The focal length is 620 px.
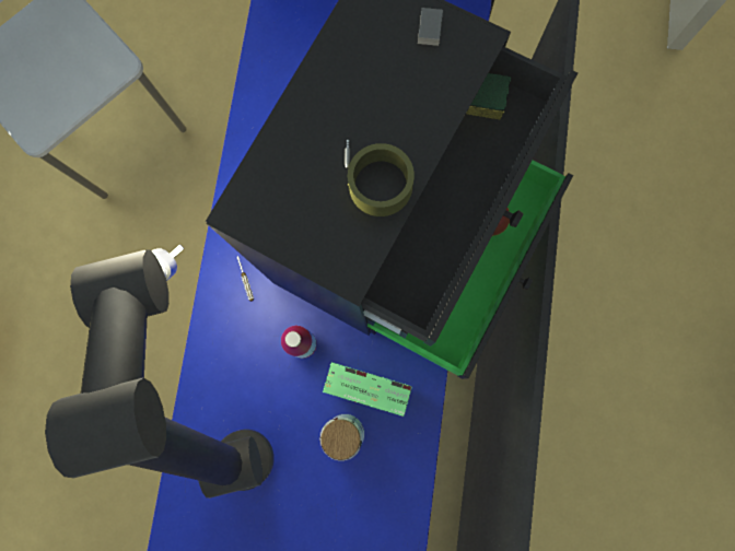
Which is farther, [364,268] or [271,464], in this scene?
[271,464]

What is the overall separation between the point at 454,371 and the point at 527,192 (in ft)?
1.403

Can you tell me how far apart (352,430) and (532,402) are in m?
0.374

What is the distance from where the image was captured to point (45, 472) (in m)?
2.113

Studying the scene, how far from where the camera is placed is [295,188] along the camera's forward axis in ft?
2.979

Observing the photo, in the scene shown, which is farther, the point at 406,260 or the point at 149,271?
the point at 406,260

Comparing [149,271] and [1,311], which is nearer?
[149,271]

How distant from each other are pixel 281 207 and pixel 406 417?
675 millimetres

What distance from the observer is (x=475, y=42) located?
0.940 m

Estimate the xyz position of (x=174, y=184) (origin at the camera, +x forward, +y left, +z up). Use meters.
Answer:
(2.278, 0.713, 0.337)

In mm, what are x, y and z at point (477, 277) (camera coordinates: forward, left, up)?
(1319, -234, -3)

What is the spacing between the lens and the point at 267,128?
36.42 inches

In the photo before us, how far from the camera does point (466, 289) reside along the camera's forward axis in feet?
4.315

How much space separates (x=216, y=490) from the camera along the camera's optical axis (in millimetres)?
1202

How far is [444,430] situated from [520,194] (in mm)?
1032

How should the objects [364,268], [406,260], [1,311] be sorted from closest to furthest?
[364,268], [406,260], [1,311]

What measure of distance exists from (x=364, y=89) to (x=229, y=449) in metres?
0.682

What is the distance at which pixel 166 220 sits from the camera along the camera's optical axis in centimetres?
225.5

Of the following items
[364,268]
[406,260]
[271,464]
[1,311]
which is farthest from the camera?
[1,311]

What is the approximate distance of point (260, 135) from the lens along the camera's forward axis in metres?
0.924

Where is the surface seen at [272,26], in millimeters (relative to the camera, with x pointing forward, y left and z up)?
(1562, 239, 629)

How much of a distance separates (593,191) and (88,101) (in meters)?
1.707

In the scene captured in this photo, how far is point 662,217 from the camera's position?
7.238 ft
